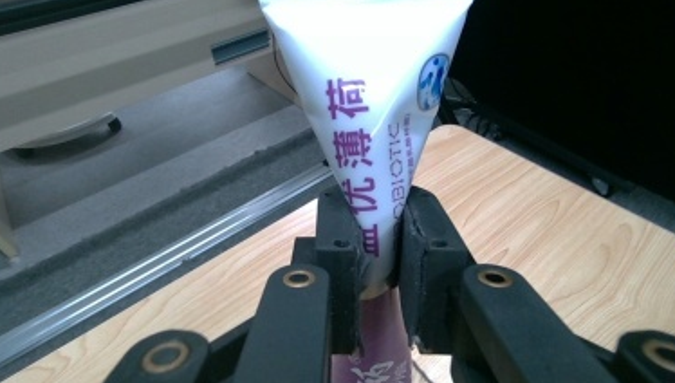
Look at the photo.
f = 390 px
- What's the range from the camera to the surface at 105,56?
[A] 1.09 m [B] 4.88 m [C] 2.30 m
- [A]
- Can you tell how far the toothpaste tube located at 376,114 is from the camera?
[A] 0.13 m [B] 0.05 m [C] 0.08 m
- [C]
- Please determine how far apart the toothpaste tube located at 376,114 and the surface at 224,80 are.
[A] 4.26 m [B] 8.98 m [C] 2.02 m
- [C]
